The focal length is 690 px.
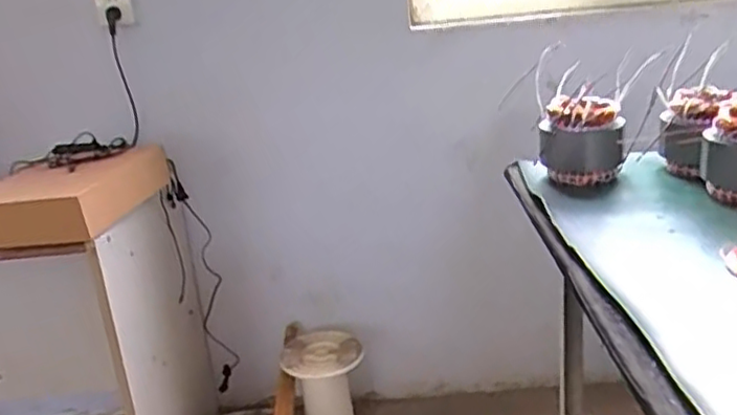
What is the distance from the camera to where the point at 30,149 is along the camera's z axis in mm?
1555

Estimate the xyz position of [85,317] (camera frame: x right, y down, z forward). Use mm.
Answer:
(-550, 212, 1344)

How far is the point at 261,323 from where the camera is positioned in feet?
6.20

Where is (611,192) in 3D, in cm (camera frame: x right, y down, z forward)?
(44.7, -2.8, 127.2)

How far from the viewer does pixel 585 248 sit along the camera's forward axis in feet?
3.20

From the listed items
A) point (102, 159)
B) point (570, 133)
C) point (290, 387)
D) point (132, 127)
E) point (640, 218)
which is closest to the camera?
point (640, 218)

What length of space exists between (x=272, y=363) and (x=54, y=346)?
671mm

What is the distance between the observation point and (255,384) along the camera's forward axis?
191.4 centimetres

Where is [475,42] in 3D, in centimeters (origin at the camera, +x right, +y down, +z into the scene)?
(27.2, -41.8, 175.5)

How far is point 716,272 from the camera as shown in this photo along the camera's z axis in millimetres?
905

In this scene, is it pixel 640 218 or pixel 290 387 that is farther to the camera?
pixel 290 387

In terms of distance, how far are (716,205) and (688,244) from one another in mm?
230

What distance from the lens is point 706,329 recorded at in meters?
0.75

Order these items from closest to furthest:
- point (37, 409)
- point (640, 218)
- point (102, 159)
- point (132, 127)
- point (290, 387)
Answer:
point (640, 218) → point (102, 159) → point (132, 127) → point (290, 387) → point (37, 409)

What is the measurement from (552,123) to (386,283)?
914 millimetres

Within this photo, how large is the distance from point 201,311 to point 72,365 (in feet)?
1.27

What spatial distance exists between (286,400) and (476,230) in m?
0.74

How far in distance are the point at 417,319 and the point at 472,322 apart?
17.0cm

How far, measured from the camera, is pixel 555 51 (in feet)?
4.43

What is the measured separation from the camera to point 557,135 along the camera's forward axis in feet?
4.17

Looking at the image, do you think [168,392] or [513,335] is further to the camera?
[513,335]

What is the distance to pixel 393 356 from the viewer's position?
2.09 meters
